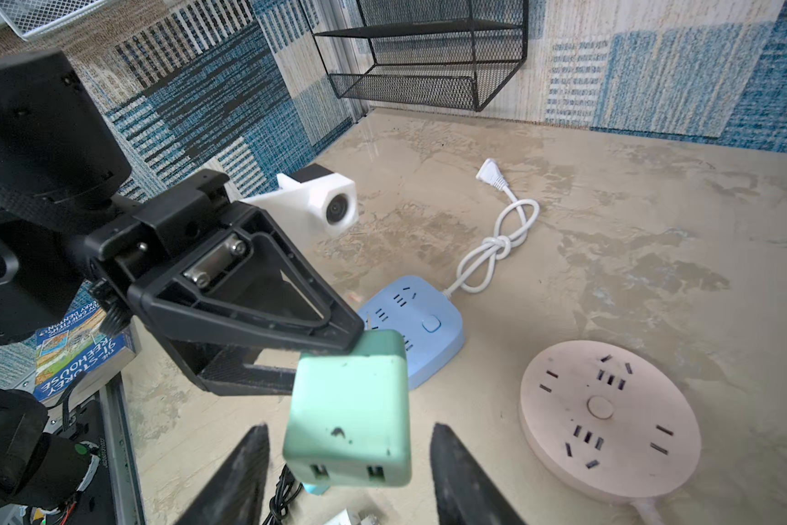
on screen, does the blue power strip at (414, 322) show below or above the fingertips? In the image, the blue power strip at (414, 322) is above the fingertips.
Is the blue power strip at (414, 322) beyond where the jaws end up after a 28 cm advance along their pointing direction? Nope.
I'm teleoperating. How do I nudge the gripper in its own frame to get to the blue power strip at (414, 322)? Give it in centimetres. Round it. Measured from the fingertips in the end effector's frame, the blue power strip at (414, 322) lies 6 cm right, 9 cm down and 20 cm forward.
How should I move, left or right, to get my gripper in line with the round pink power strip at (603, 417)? Pretty sure it's right.
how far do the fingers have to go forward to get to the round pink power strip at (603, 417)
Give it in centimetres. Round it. 9 cm.
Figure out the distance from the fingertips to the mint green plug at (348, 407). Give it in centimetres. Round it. The fingertips are 1 cm from the mint green plug at (348, 407).
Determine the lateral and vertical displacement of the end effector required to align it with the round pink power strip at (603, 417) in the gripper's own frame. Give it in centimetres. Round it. To line the gripper up with the round pink power strip at (603, 417) in its own frame, it should move 18 cm right and 9 cm down.
